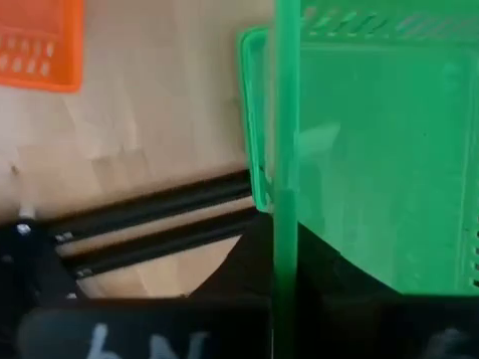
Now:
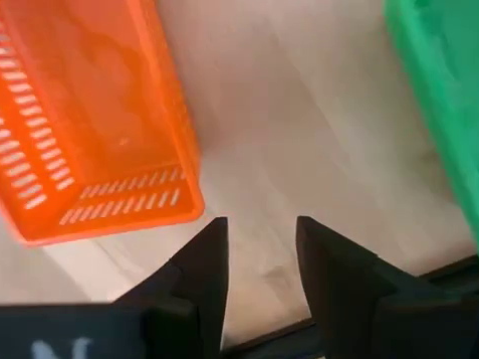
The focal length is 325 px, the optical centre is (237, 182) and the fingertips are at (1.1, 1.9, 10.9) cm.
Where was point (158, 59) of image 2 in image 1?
out of view
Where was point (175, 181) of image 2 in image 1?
[48, 54]
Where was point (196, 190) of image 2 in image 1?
[78, 69]
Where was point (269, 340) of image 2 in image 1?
[80, 215]
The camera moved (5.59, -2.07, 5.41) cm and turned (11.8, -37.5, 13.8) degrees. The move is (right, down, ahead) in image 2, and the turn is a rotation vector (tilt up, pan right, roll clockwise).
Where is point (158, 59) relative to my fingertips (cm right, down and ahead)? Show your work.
Match in image 1: out of view, so can't triangulate
Estimated depth ≈ 15.7 cm
Right of the camera = (x - centre x) × depth / focal length = (158 - 237) × 15.7 / 325 = -3.8 cm
Down from the camera = (y - centre y) × depth / focal length = (59 - 182) × 15.7 / 325 = -5.9 cm
From the fingertips = (right, down, depth) - fingertips = (-3.8, -5.9, 15.7) - (1.1, 1.9, 10.9) = (-4.9, -7.8, 4.8) cm
Would the fingertips close on that exact spot? no
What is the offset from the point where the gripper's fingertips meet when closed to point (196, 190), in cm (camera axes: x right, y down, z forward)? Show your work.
Match in image 1: (78, 69)
Lens distortion: small
With the camera's turn undone = (78, 69) rotated by (-11.8, 37.5, -13.8) degrees = (292, 160)
Parallax in x = 292 - 196 = 96 px
Pixels from centre = 292 - 237 = 55 px
Depth = (focal length × move right - pixels from centre × move ahead) / parallax = (325 × 5.59 - 55 × 5.41) / 96 = (1816.75 - 297.55) / 96 = 1519.2 / 96 = 15.8 cm
Right of the camera = (x - centre x) × depth / focal length = (196 - 237) × 15.8 / 325 = -2.0 cm
Down from the camera = (y - centre y) × depth / focal length = (190 - 182) × 15.8 / 325 = 0.4 cm
From the fingertips = (right, down, depth) - fingertips = (-2.0, 0.4, 15.8) - (1.1, 1.9, 10.9) = (-3.1, -1.5, 4.9) cm
Would the fingertips close on that exact spot? no
